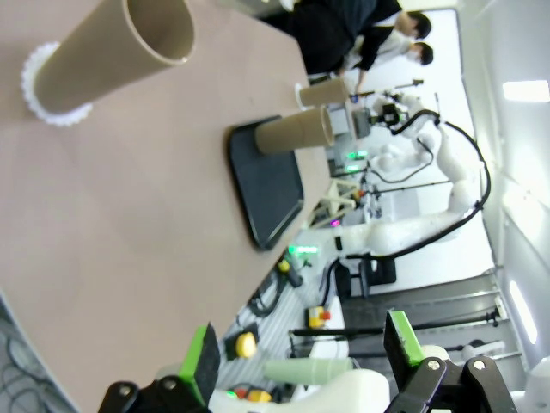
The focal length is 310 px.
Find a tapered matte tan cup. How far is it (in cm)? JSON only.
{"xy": [306, 129], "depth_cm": 60.8}
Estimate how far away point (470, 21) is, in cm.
284.2
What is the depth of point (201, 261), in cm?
46.3
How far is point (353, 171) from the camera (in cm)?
259.5
